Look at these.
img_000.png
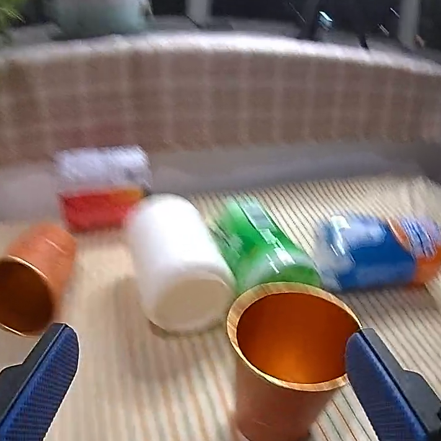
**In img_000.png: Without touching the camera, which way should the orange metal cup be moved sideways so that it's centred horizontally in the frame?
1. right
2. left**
1

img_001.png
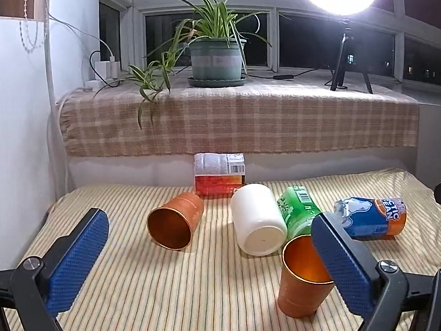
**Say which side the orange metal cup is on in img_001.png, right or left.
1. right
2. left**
1

